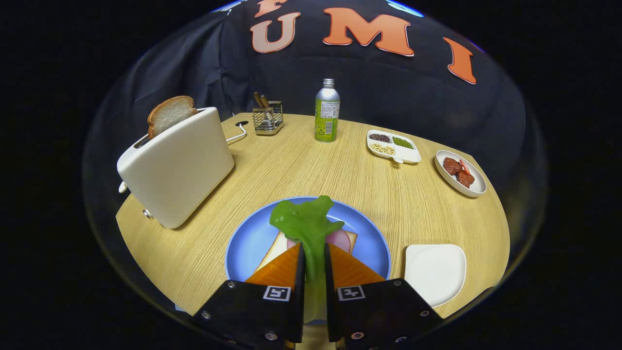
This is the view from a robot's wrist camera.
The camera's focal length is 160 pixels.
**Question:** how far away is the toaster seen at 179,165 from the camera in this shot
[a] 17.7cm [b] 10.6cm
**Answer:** a

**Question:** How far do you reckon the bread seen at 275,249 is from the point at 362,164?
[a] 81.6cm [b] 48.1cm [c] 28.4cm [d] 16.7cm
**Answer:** c

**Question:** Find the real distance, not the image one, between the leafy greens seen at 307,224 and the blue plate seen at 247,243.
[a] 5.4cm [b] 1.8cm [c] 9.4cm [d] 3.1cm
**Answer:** c

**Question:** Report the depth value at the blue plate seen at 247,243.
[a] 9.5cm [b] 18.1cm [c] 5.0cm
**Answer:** b

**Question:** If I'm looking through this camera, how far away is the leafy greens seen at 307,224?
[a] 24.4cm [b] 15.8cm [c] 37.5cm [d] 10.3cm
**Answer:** b

